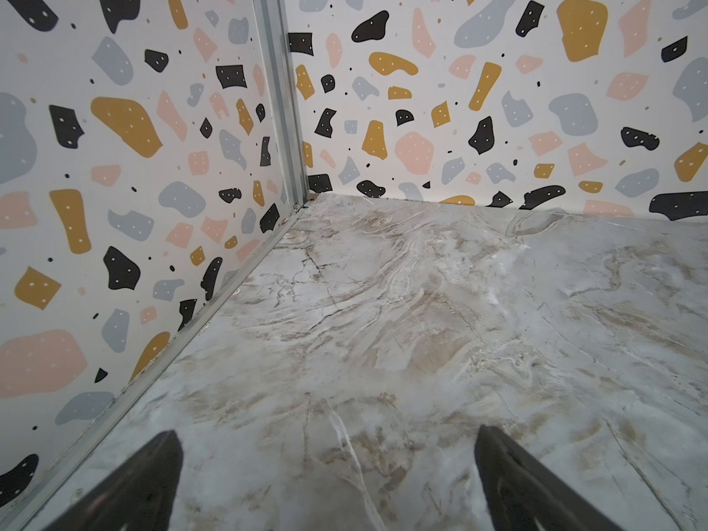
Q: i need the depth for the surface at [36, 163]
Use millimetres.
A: ~210 mm.
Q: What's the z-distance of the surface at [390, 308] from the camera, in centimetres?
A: ~29.3 cm.
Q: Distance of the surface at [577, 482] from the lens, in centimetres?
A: ~17.8 cm.
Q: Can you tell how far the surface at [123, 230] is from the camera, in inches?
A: ~10.7 in.
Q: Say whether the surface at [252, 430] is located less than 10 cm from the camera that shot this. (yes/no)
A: No.
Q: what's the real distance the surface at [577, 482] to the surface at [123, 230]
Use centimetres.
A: ~39.1 cm.
